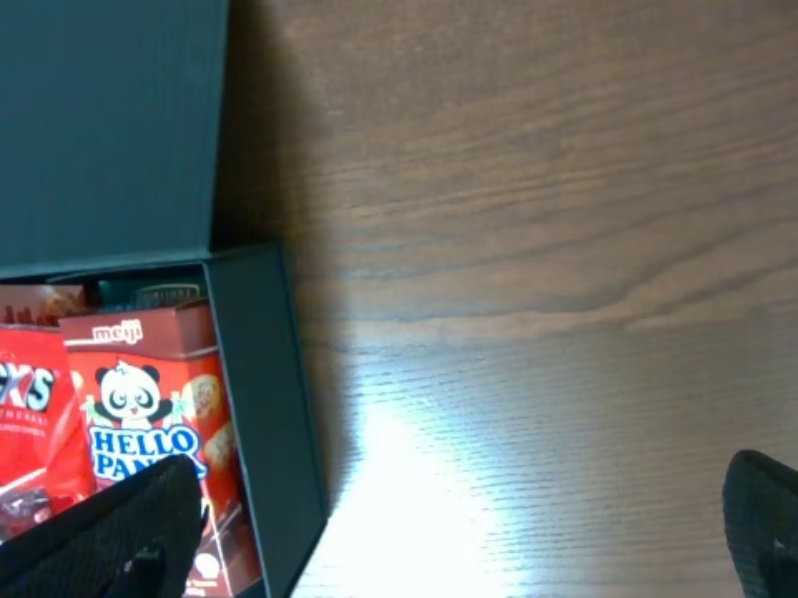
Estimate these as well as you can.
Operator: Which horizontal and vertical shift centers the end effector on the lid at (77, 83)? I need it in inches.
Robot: 7.3 inches to the left / 2.3 inches up.
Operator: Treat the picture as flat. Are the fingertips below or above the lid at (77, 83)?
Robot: Below.
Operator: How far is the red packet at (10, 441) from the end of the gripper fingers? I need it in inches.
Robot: 11.5 inches.
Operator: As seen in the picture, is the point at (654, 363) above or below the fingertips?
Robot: Above.
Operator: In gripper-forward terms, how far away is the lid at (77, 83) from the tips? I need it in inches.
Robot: 8.1 inches.
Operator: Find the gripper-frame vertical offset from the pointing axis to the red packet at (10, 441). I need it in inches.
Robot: 4.4 inches down.
